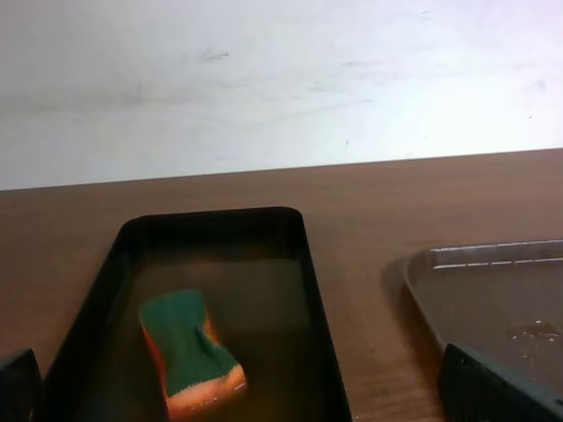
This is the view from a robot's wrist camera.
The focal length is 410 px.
### how wide would u say the sponge is
(in centimeters)
4.9 cm

### Please report the distance between the lens and the sponge. (in centimeters)
27.2 cm

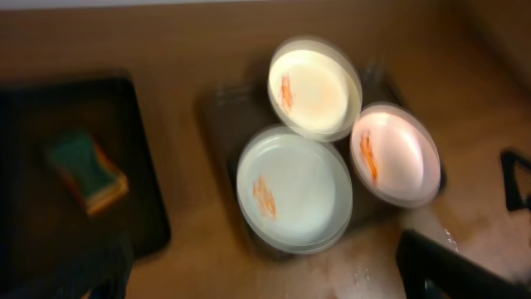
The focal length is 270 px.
### how wide would u say the white plate near (290,167) is
(in centimeters)
18.7 cm

### Please report the distance between the lens and the black tray near (48,229). (in centimeters)
32.5 cm

